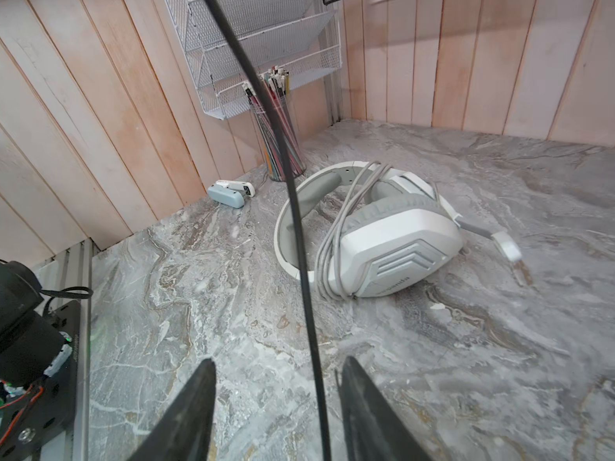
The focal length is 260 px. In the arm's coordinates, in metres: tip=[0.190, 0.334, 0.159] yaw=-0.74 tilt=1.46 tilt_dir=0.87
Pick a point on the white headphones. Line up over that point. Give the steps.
White headphones: at (399, 243)
Going straight down, the gripper lands: below the picture
Offset right in the picture ≈ 0.087 m
Offset up in the picture ≈ 0.113 m
Picture right, in the arm's axes = (cos(yaw), sin(yaw)) = (cos(-0.74), sin(-0.74)) = (0.738, -0.674)
Picture up, in the arm's axes = (-sin(yaw), cos(yaw)) = (0.674, 0.738)
Move = offset right × picture right + offset up × picture up = 0.087 × (0.738, -0.674) + 0.113 × (0.674, 0.738) = (0.140, 0.025) m
Goal = tip + move = (0.190, 0.334) + (0.140, 0.025) = (0.330, 0.359) m
Distance to move = √(0.140² + 0.025²) = 0.142 m
Lined up already (within 0.02 m)? 0.142 ≥ 0.02, so no
